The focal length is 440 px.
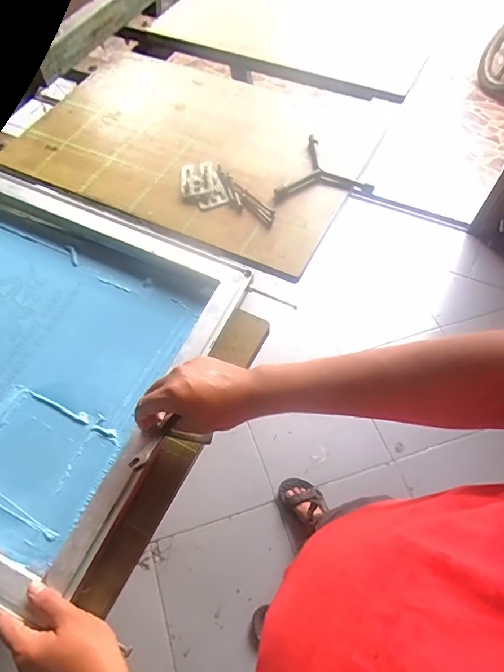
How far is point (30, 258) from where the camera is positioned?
24.50 inches

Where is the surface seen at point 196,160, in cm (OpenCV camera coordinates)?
(-9.5, -30.0, 76.3)

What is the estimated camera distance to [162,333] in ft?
1.911

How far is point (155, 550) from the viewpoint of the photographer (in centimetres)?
127.0

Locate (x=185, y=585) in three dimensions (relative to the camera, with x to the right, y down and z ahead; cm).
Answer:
(-19.2, 72.2, 123.7)

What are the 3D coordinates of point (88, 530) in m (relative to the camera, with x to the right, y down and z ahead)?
(-0.168, 0.199, 0.438)

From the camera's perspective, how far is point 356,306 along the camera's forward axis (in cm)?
182.4

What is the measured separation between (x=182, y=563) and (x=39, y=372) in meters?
0.959

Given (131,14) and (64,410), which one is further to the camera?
(131,14)

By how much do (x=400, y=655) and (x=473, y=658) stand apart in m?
0.039

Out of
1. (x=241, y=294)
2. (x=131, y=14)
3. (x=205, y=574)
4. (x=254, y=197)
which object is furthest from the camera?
(x=205, y=574)

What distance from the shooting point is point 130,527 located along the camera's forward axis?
18.08 inches

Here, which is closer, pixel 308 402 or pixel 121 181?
pixel 308 402

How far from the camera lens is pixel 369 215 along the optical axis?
1841mm

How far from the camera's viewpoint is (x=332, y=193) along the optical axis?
71.8 cm

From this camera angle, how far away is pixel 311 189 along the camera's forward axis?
28.34 inches

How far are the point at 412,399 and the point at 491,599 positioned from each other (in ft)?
0.630

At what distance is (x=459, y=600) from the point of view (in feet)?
0.730

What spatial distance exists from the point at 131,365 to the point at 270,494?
37.21 inches

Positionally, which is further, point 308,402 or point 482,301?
point 482,301

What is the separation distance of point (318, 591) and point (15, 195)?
26.00 inches

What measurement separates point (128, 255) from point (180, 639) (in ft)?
3.589

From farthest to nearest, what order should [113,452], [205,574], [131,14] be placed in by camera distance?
[205,574] → [131,14] → [113,452]
